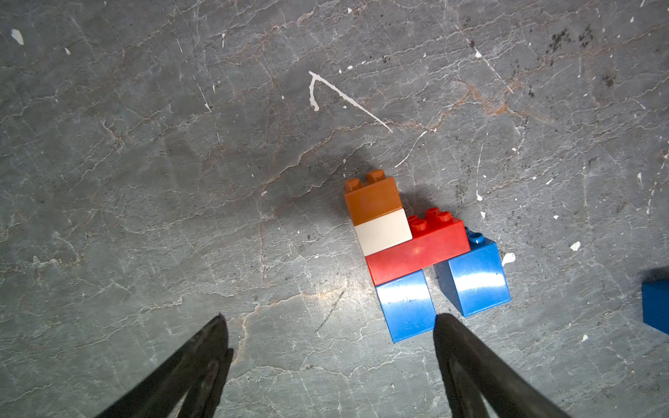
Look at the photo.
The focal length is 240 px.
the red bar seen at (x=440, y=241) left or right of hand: right
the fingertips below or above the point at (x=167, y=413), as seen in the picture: above
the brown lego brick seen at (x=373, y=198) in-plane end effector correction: right: 0.9 inches and up: 1.1 inches
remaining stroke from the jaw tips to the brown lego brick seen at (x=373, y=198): 2.5 inches
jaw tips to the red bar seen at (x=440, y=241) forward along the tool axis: 2.2 inches
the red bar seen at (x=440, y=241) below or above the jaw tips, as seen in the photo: above
